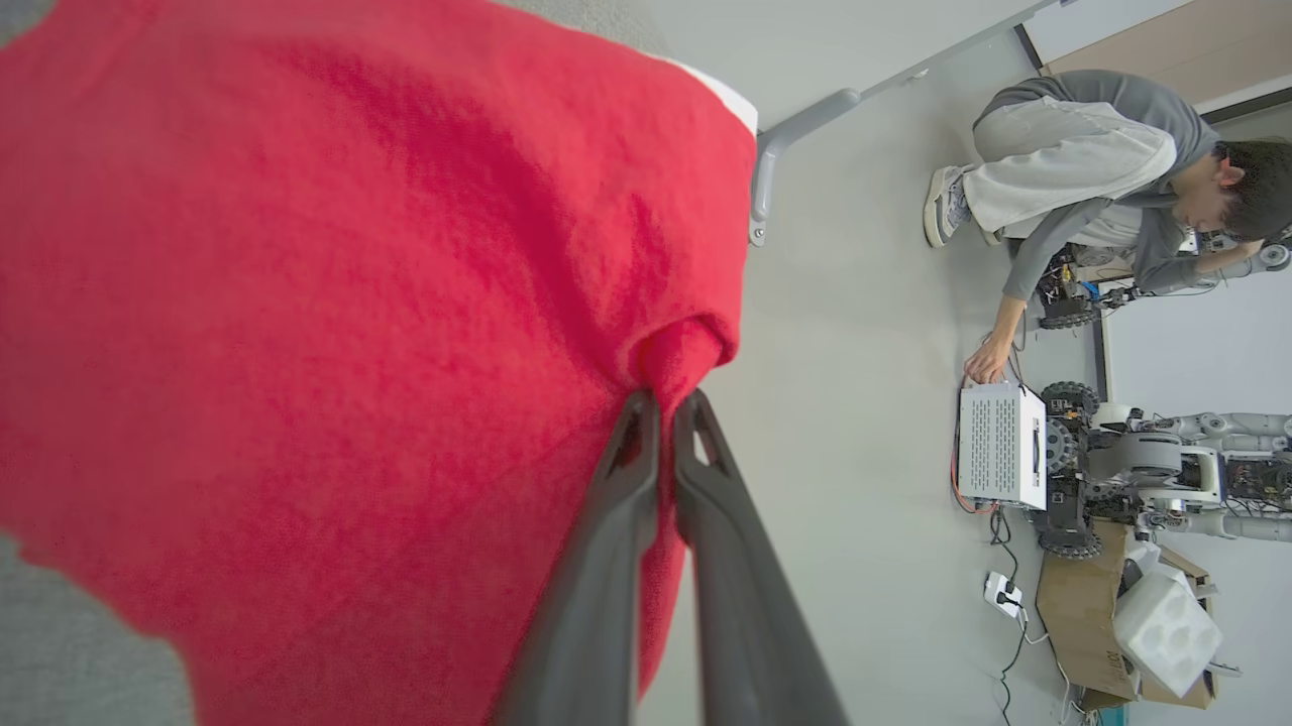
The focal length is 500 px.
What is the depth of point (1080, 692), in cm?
202.0
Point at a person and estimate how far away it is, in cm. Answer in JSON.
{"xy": [1090, 171], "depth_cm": 124.2}
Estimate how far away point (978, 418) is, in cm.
143.4
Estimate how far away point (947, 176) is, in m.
1.53
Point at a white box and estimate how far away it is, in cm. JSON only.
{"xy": [1000, 444], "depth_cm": 138.3}
